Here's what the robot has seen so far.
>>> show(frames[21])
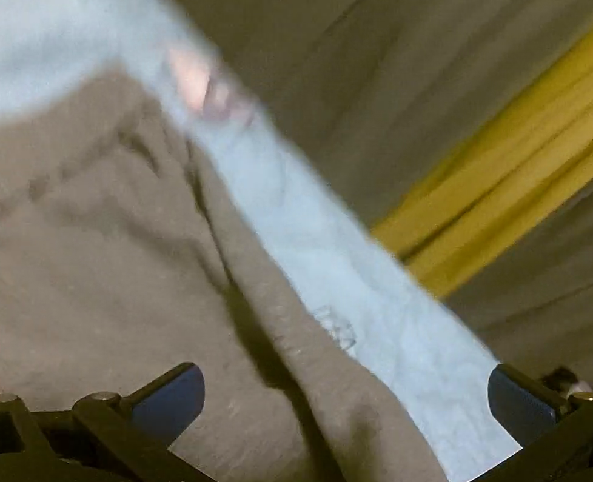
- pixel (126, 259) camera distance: 20.3 centimetres
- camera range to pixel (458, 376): 36.9 centimetres
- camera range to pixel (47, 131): 20.6 centimetres
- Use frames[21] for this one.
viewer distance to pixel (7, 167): 18.4 centimetres
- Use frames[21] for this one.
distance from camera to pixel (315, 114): 110.7 centimetres
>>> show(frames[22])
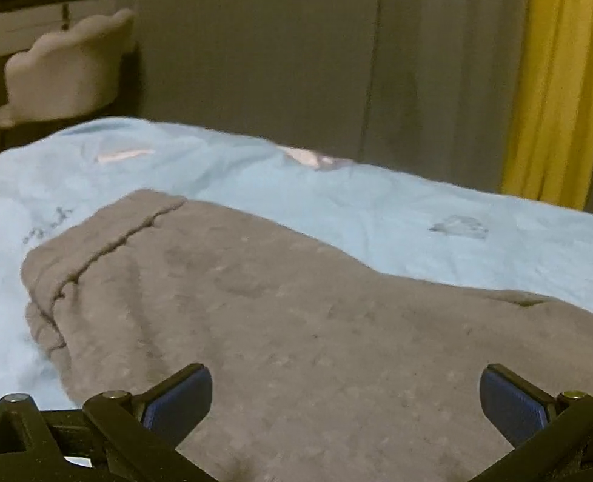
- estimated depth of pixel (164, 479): 6.6 centimetres
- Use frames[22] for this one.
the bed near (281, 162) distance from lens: 56.5 centimetres
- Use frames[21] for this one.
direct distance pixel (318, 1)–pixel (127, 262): 98.0 centimetres
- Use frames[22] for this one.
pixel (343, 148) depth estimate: 133.2 centimetres
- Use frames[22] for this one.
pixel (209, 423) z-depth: 20.9 centimetres
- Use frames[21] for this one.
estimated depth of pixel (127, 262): 20.3 centimetres
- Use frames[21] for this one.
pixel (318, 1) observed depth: 98.0 centimetres
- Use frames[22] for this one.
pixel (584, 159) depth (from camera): 98.4 centimetres
